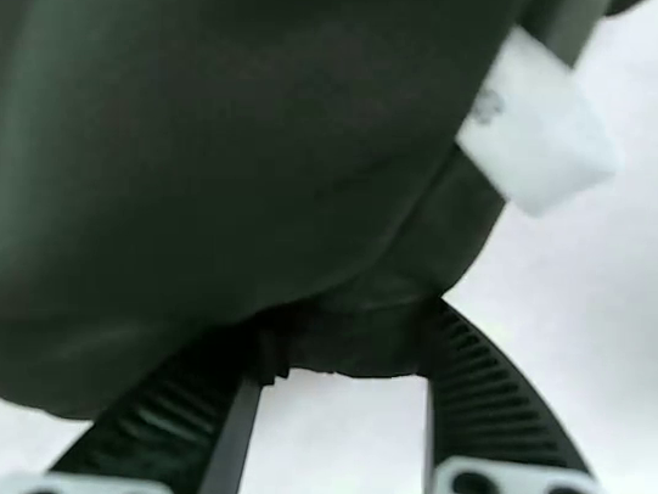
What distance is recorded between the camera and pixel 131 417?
0.090 metres

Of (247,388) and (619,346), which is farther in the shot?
(619,346)

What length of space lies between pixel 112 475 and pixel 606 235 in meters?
0.103

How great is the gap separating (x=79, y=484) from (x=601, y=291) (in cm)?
10.9

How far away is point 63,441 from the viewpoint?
13.7cm

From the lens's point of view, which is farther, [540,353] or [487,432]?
[540,353]

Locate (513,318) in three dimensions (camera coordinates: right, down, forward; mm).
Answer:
(42, 16, 126)

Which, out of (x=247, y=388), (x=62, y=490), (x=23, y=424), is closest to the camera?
(x=62, y=490)

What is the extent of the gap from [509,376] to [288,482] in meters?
0.078

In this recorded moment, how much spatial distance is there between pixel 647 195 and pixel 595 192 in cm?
1.1

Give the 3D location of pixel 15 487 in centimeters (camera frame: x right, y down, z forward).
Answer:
(-4.2, 3.2, 7.3)

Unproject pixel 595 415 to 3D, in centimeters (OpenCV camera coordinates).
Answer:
(6.9, 4.4, 14.6)

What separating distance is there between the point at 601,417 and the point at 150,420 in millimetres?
116

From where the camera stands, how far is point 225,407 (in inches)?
3.70

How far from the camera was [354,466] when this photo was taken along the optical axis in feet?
0.492

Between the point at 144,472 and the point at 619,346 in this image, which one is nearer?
the point at 144,472

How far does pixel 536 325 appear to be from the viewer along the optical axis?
12.8 cm

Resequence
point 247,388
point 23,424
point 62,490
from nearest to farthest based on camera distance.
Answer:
1. point 62,490
2. point 247,388
3. point 23,424

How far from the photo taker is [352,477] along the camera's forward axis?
0.152 meters

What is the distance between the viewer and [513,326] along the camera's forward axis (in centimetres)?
12.8

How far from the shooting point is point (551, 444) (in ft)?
0.284

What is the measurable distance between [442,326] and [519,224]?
2.6cm

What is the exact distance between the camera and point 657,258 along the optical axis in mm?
121
